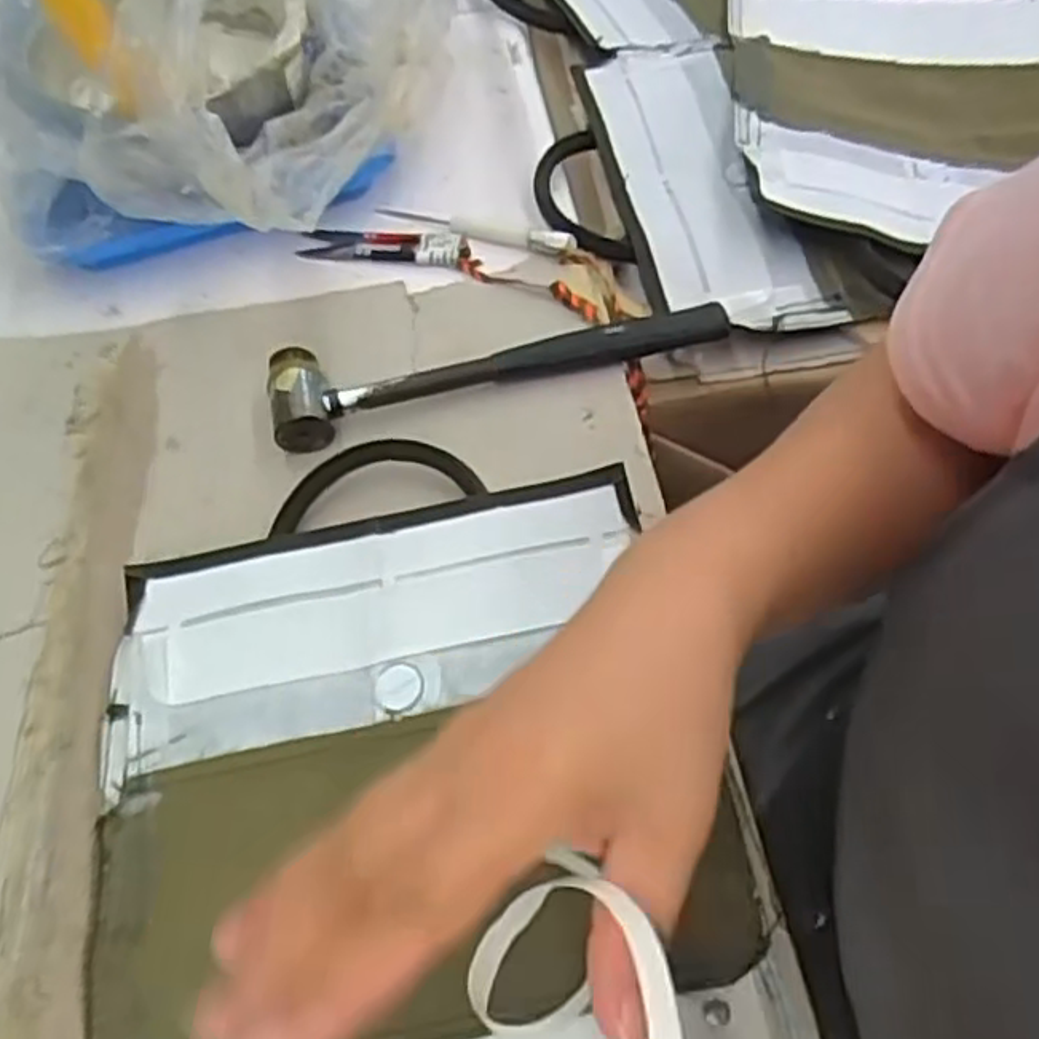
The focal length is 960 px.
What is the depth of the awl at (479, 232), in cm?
56.9
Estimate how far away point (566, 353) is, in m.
0.492
